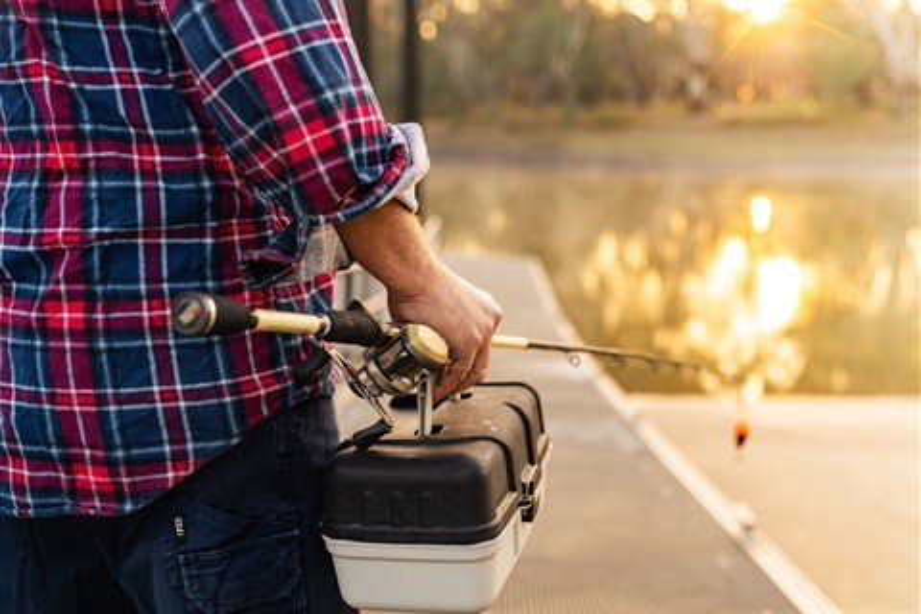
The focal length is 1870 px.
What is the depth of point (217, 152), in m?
1.846
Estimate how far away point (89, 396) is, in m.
1.839
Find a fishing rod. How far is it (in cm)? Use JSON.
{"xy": [390, 350], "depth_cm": 188.1}
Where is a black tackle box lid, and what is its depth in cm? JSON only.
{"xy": [442, 472], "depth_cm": 187.1}
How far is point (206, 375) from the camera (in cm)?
185.6
